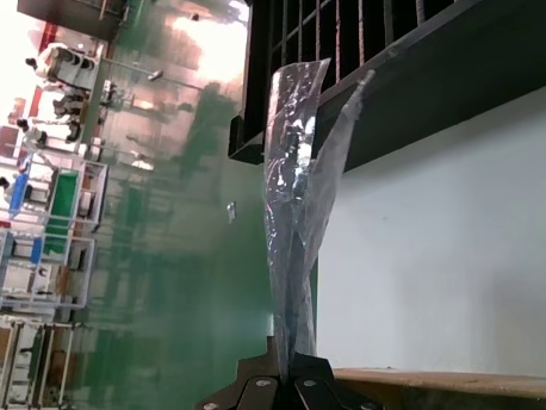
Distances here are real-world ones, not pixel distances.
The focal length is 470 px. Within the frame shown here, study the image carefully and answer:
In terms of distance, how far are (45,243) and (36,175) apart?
93.8cm

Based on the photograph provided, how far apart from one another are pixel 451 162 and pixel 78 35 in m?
7.56

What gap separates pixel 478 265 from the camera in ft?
1.51

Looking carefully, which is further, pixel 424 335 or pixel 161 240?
pixel 161 240

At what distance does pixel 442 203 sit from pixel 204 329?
264.8 centimetres

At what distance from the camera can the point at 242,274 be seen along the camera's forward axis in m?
2.67

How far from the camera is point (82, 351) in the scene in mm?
5794

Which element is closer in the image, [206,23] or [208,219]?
[208,219]

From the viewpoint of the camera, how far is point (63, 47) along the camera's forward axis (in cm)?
429.0

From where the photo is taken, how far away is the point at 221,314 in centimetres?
281.0

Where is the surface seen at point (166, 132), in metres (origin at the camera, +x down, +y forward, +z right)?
(-0.699, 4.485, -1.032)

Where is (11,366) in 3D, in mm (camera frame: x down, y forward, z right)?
(1969, 5691, -3189)

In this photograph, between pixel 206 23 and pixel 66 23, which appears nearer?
pixel 206 23

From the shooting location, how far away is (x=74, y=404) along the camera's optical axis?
557.3cm

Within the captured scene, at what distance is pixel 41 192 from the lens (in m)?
6.01

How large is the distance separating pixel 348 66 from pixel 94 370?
17.751ft

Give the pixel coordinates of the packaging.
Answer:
(296, 196)

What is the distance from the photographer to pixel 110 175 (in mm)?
6457
